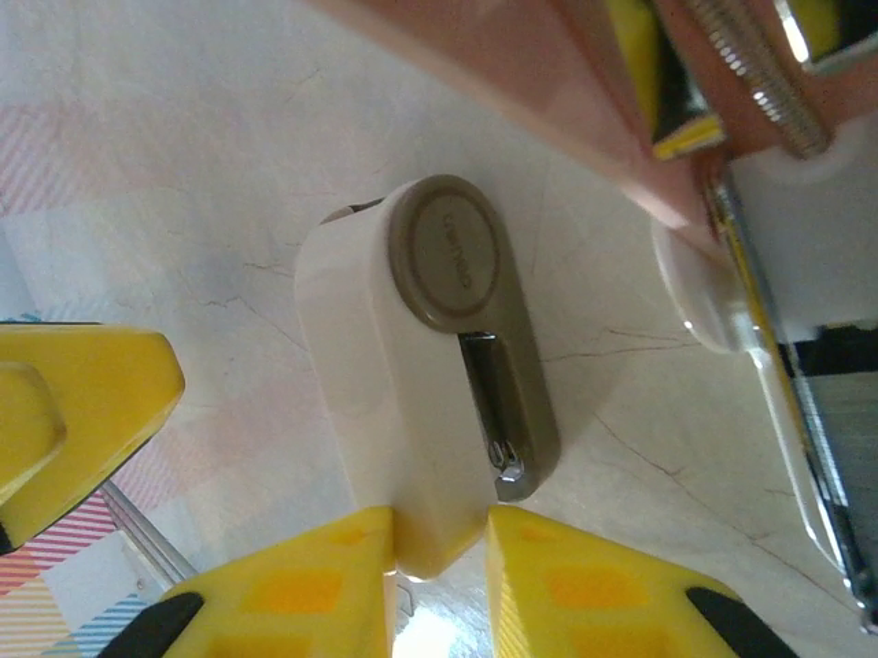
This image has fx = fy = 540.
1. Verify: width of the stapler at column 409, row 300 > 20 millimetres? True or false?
true
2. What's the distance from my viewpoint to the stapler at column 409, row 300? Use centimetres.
8.2 centimetres
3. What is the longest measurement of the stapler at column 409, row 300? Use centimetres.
5.5 centimetres
